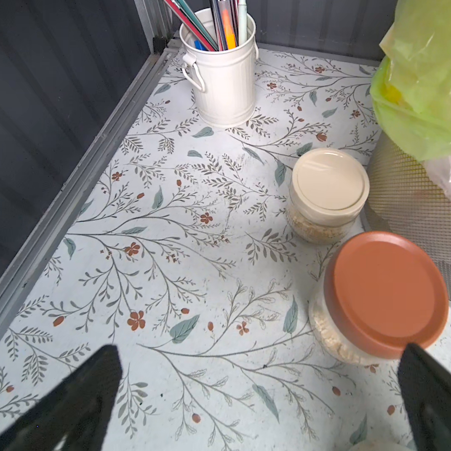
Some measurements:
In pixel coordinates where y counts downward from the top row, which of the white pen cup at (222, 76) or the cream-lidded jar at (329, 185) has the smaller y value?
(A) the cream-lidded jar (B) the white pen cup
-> (B)
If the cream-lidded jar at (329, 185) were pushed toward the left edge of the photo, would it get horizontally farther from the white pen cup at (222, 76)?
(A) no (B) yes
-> (A)
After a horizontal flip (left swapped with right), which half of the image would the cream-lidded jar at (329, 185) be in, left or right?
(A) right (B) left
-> (B)
